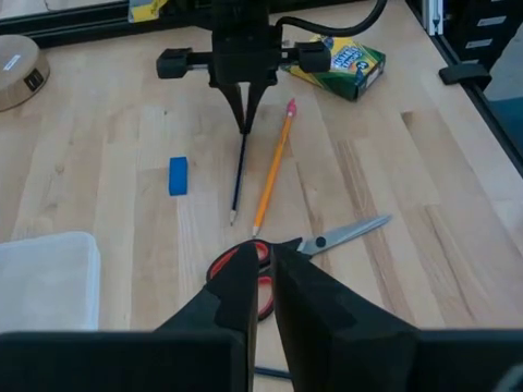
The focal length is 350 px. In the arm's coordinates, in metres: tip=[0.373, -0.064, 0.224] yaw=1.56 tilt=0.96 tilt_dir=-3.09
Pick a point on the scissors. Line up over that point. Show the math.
Scissors: pixel (311, 246)
Where the gripper would land: (267, 375)
Error right in the picture ≈ 0.049 m
Error up in the picture ≈ 0.115 m
Picture right, in the arm's axes = (cos(yaw), sin(yaw)) = (cos(1.56), sin(1.56)) = (0.011, 1.000)
Picture up, in the arm's axes = (-sin(yaw), cos(yaw)) = (-1.000, 0.011)
Move = error right * picture right + error up * picture up = 0.049 * (0.011, 1.000) + 0.115 * (-1.000, 0.011) = (-0.114, 0.050) m
Goal = tip + move = (0.373, -0.064) + (-0.114, 0.050) = (0.259, -0.014) m
Length of the move = sqrt((-0.114)^2 + 0.050^2) = 0.124 m
Lined up before moving (within 0.02 m)? 0.124 >= 0.02, so no
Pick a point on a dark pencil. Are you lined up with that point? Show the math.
Dark pencil: pixel (238, 180)
Where the gripper would land: (267, 375)
Error right in the picture ≈ -0.023 m
Error up in the picture ≈ 0.200 m
Picture right, in the arm's axes = (cos(yaw), sin(yaw)) = (cos(1.56), sin(1.56)) = (0.011, 1.000)
Picture up, in the arm's axes = (-sin(yaw), cos(yaw)) = (-1.000, 0.011)
Move = error right * picture right + error up * picture up = -0.023 * (0.011, 1.000) + 0.200 * (-1.000, 0.011) = (-0.200, -0.021) m
Goal = tip + move = (0.373, -0.064) + (-0.200, -0.021) = (0.173, -0.085) m
Length of the move = sqrt((-0.200)^2 + (-0.021)^2) = 0.201 m
Lined up (within 0.02 m)? 0.201 >= 0.02, so no
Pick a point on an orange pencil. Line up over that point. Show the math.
Orange pencil: pixel (291, 103)
Where the gripper would land: (267, 375)
Error right in the picture ≈ 0.047 m
Error up in the picture ≈ 0.315 m
Picture right, in the arm's axes = (cos(yaw), sin(yaw)) = (cos(1.56), sin(1.56)) = (0.011, 1.000)
Picture up, in the arm's axes = (-sin(yaw), cos(yaw)) = (-1.000, 0.011)
Move = error right * picture right + error up * picture up = 0.047 * (0.011, 1.000) + 0.315 * (-1.000, 0.011) = (-0.314, 0.050) m
Goal = tip + move = (0.373, -0.064) + (-0.314, 0.050) = (0.059, -0.014) m
Length of the move = sqrt((-0.314)^2 + 0.050^2) = 0.318 m
Lined up before moving (within 0.02 m)? 0.318 >= 0.02, so no
